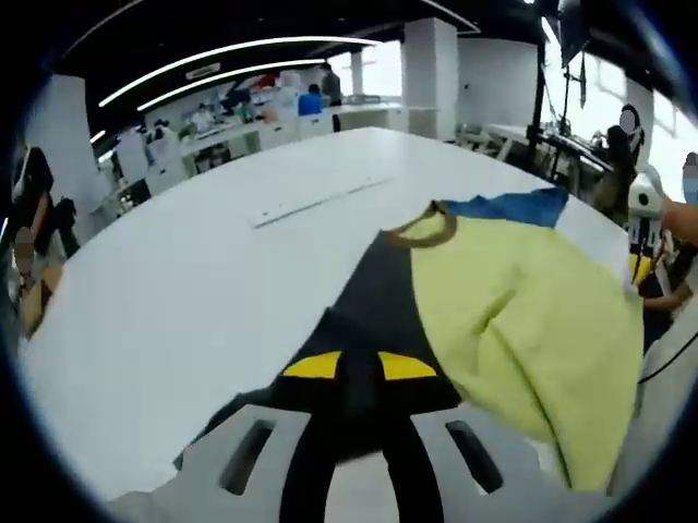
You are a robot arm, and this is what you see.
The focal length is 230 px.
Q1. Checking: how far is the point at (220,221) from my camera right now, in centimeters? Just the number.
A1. 38

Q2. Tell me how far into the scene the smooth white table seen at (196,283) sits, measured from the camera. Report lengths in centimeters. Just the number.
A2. 26

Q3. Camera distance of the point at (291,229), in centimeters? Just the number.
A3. 34

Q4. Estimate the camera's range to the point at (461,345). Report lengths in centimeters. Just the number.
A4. 18

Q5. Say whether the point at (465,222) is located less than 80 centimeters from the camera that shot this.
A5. Yes

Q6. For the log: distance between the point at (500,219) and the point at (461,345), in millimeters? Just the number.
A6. 249

